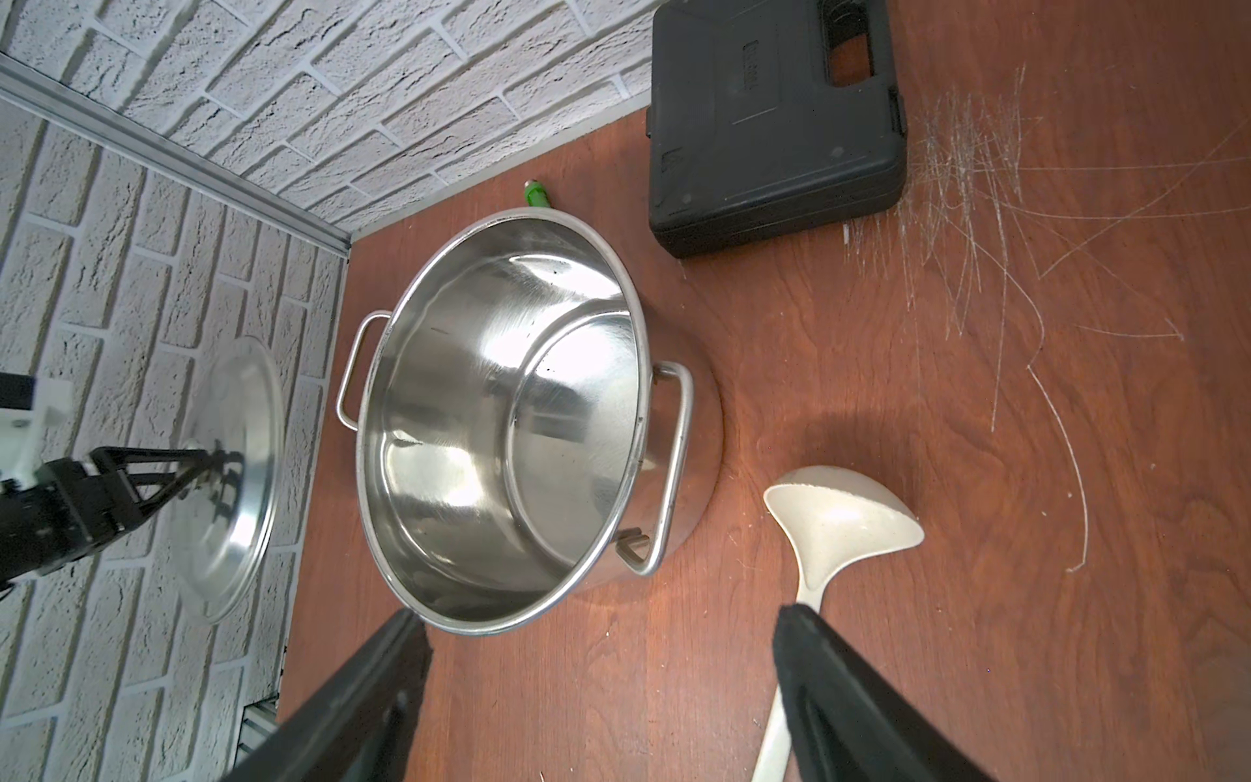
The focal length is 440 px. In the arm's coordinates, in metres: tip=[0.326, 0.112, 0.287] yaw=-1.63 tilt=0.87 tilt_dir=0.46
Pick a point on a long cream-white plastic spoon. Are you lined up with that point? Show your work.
Long cream-white plastic spoon: pixel (844, 522)
Going straight down, the gripper lands at: (793, 549)
Offset right in the picture ≈ 0.037 m
Offset up in the picture ≈ 0.019 m
Picture right, in the arm's axes = (cos(yaw), sin(yaw)) = (cos(-1.63), sin(-1.63)) = (-0.059, -0.998)
Picture up, in the arm's axes = (-sin(yaw), cos(yaw)) = (0.998, -0.059)
Move = offset right × picture right + offset up × picture up = 0.037 × (-0.059, -0.998) + 0.019 × (0.998, -0.059) = (0.017, -0.038) m
New position = tip + move = (0.326, 0.112) + (0.017, -0.038) = (0.343, 0.074) m
Length of the move = √(0.017² + (-0.038)²) = 0.042 m
Lined up (within 0.02 m)? 0.042 ≥ 0.02, so no
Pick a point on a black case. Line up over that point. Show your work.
Black case: pixel (779, 153)
Going straight down, the gripper lands at: (793, 549)
Offset right in the picture ≈ 0.024 m (measured parallel to the ground, though from here the point appears left of the landing spot)
Offset up in the picture ≈ 0.266 m
Picture right, in the arm's axes = (cos(yaw), sin(yaw)) = (cos(-1.63), sin(-1.63)) = (-0.059, -0.998)
Picture up, in the arm's axes = (-sin(yaw), cos(yaw)) = (0.998, -0.059)
Move = offset right × picture right + offset up × picture up = 0.024 × (-0.059, -0.998) + 0.266 × (0.998, -0.059) = (0.264, -0.040) m
New position = tip + move = (0.326, 0.112) + (0.264, -0.040) = (0.590, 0.072) m
Length of the move = √(0.264² + (-0.040)²) = 0.267 m
Lined up before moving (within 0.02 m)? 0.267 ≥ 0.02, so no
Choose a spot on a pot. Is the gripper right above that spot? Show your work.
Pot: pixel (541, 425)
Going straight down, the gripper lands at: (793, 549)
Offset right in the picture ≈ -0.238 m
Offset up in the picture ≈ 0.105 m
Picture right, in the arm's axes = (cos(yaw), sin(yaw)) = (cos(-1.63), sin(-1.63)) = (-0.059, -0.998)
Picture up, in the arm's axes = (-sin(yaw), cos(yaw)) = (0.998, -0.059)
Move = offset right × picture right + offset up × picture up = -0.238 × (-0.059, -0.998) + 0.105 × (0.998, -0.059) = (0.119, 0.231) m
New position = tip + move = (0.326, 0.112) + (0.119, 0.231) = (0.445, 0.343) m
Length of the move = √(0.119² + 0.231²) = 0.260 m
Lined up (within 0.02 m)? 0.260 ≥ 0.02, so no
